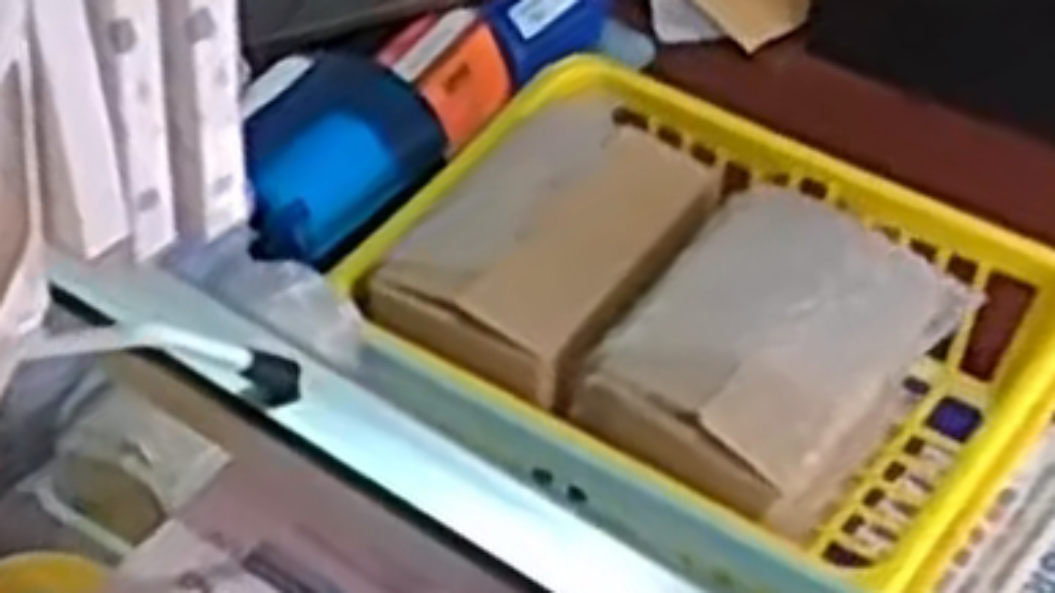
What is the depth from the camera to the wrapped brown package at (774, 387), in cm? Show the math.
Edges: (852, 213), (690, 487)
Real size across the line of sight ≈ 11.5 cm
Apparent size = √((852 − 690)² + (487 − 213)²) = 318 px
Focal length ≈ 2020 px
Distance = focal length × real size / apparent size = 2020 × 11.5 / 318 = 73.1 cm
